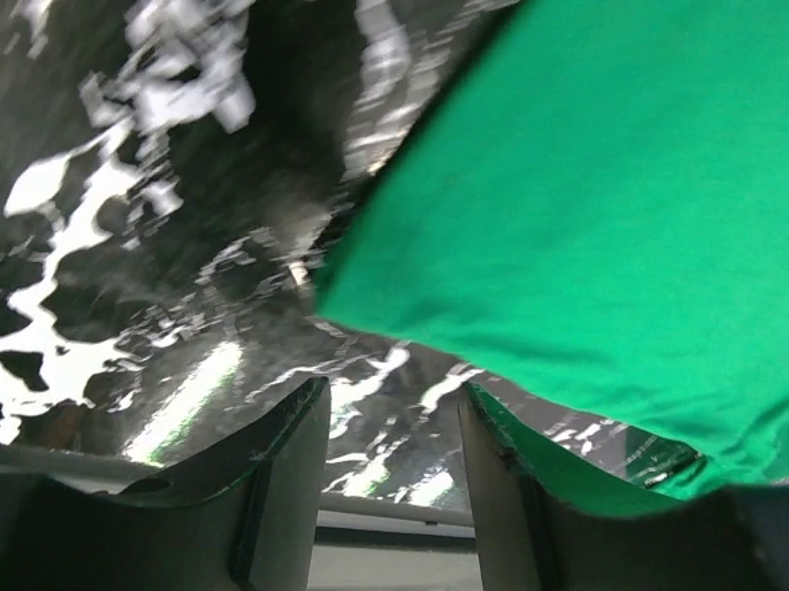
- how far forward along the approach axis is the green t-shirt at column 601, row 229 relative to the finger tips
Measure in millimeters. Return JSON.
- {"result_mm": 53}
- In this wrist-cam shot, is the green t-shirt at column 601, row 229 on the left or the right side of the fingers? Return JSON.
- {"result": "right"}
